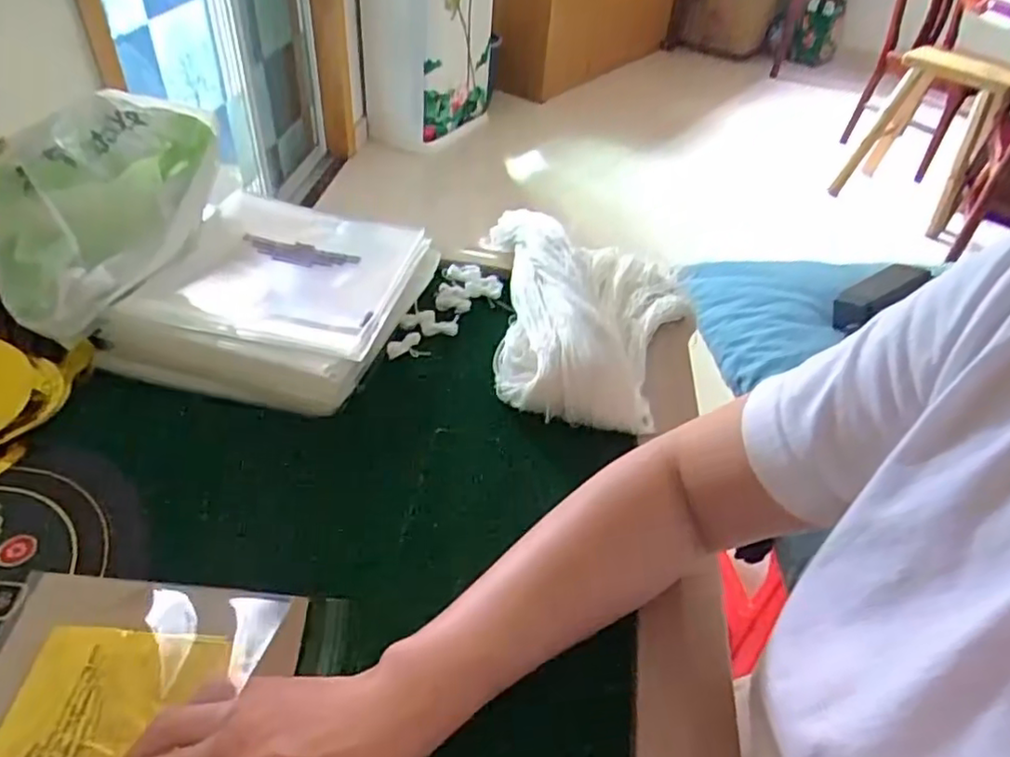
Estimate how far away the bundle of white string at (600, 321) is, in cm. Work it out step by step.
Endpoints: (482, 243), (693, 312)
Physical size ~ 20.3 cm
Size in the image = sqrt((693 - 482)**2 + (312 - 243)**2) = 222 px
Focal length ~ 650 px
Depth = focal length * physical size / size in the image = 650 * 20.3 / 222 = 59.4 cm
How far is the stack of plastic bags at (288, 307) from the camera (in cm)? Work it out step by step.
Endpoints: (96, 365), (438, 256)
Physical size ~ 32.7 cm
Size in the image = sqrt((438 - 96)**2 + (365 - 256)**2) = 359 px
Depth = focal length * physical size / size in the image = 650 * 32.7 / 359 = 59.2 cm
